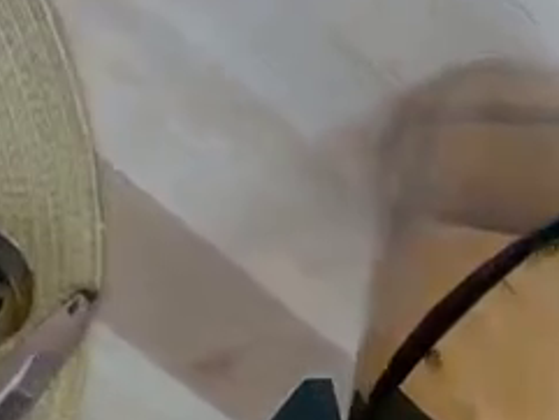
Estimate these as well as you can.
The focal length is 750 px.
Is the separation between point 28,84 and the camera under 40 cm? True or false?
True

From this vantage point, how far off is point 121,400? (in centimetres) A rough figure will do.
25 cm

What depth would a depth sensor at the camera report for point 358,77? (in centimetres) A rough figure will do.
23 cm

